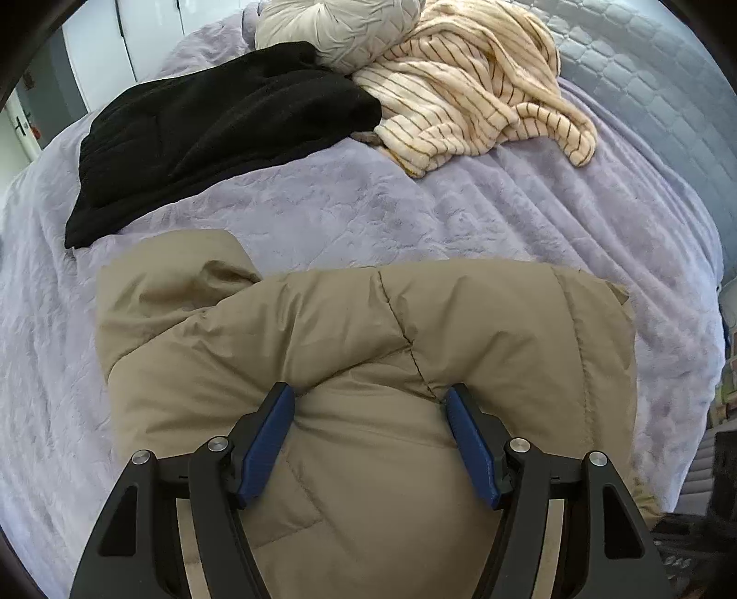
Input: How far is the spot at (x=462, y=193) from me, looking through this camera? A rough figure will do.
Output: 30 cm
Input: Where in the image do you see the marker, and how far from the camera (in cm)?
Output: no marker visible
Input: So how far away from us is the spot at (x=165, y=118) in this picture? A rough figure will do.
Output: 24 cm
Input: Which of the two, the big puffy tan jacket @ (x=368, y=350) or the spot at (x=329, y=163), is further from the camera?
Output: the spot at (x=329, y=163)
